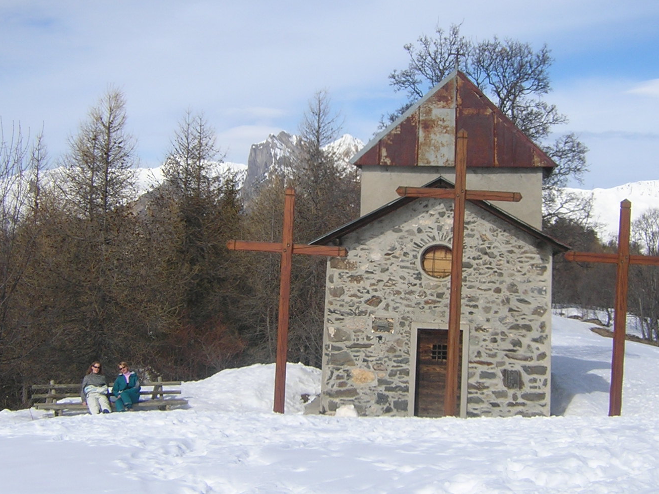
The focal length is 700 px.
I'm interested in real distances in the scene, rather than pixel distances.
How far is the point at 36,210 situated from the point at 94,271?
12.5 feet

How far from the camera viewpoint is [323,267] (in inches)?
1168

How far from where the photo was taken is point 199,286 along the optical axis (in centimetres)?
3017

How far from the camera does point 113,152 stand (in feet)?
78.8

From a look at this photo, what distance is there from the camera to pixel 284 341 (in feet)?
39.0

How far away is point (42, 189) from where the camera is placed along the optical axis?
26.8 meters

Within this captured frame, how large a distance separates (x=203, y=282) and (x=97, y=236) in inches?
299

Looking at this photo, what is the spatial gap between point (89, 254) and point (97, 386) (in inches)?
418

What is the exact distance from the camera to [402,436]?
864cm

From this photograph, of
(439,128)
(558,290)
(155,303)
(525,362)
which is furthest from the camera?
(558,290)

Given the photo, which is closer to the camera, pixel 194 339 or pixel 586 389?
pixel 586 389

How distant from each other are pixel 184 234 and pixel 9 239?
32.6 ft

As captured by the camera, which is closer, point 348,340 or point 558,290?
point 348,340

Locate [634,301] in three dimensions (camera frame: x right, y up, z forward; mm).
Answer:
(22191, -4003, 50269)

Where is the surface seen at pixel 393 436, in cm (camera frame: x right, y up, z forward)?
(80, -234, 867)

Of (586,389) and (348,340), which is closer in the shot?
(348,340)

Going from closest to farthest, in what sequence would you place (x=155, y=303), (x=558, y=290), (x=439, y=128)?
1. (x=439, y=128)
2. (x=155, y=303)
3. (x=558, y=290)

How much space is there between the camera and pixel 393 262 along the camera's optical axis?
14.0 meters

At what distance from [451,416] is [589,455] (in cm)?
409

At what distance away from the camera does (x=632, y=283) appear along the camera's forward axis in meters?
46.6

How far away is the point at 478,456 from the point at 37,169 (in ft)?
61.2

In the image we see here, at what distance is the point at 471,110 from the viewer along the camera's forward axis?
636 inches

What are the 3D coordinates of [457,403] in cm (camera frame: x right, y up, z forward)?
(250, -305, 1364)
